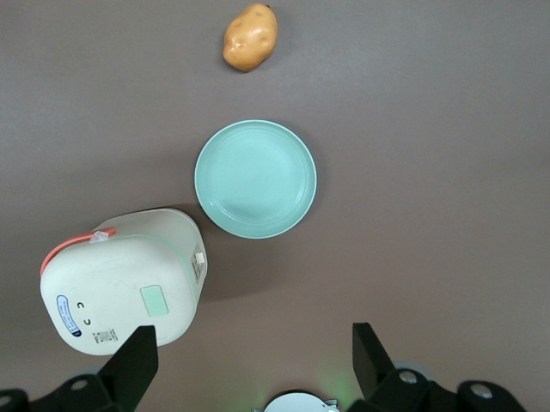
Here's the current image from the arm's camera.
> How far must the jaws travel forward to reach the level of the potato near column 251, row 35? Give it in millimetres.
About 334 mm, forward only.
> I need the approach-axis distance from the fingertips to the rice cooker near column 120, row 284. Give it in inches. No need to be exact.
Approximately 10 in.
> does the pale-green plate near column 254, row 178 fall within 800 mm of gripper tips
yes
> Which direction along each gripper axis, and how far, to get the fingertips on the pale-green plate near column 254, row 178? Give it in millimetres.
It's 33 mm to the left, 47 mm up and 417 mm forward in the gripper's frame.
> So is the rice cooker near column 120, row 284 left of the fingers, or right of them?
Left, I think.
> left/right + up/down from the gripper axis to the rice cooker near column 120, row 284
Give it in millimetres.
In the gripper frame, pointing the fingers straight at the rice cooker near column 120, row 284 calls for a shift of 190 mm to the left and 78 mm down.
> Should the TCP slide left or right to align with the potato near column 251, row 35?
Left, judging by the image.
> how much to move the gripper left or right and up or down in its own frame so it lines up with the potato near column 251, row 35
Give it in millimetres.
In the gripper's own frame, pointing the fingers straight at the potato near column 251, row 35 calls for a shift of 30 mm to the left and 249 mm up.
